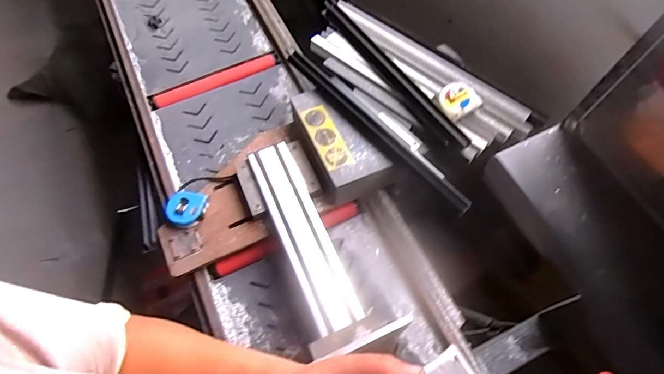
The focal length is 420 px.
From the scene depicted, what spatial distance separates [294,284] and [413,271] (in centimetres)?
22.6

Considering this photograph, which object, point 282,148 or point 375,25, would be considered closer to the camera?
point 282,148

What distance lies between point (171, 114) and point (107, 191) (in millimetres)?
909

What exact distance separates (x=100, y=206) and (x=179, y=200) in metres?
1.098

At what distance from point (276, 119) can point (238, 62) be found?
20.1 cm

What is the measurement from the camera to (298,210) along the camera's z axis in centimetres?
76.8

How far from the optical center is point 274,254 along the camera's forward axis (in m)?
0.812

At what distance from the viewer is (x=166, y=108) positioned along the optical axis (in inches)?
38.49

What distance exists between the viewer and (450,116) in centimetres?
76.9

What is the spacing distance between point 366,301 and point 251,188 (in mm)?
300

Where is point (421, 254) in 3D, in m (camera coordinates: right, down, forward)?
(0.173, 0.131, 0.814)

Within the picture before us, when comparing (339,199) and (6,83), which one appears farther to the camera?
(6,83)

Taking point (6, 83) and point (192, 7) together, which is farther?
point (6, 83)

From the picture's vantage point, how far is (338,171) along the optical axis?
755 mm

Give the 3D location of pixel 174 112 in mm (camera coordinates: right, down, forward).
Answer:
(-363, -173, 974)

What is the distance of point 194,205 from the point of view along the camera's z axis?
30.98 inches

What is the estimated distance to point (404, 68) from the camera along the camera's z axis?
2.929ft

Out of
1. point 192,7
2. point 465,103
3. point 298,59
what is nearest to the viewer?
point 465,103

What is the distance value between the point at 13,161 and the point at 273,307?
1641 mm

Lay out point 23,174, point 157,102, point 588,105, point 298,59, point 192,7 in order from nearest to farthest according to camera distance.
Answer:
point 588,105 → point 298,59 → point 157,102 → point 192,7 → point 23,174

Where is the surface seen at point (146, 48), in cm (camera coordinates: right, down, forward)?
(-47.5, -35.4, 108.2)

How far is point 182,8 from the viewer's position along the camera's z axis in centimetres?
112.3

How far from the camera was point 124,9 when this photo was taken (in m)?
1.132
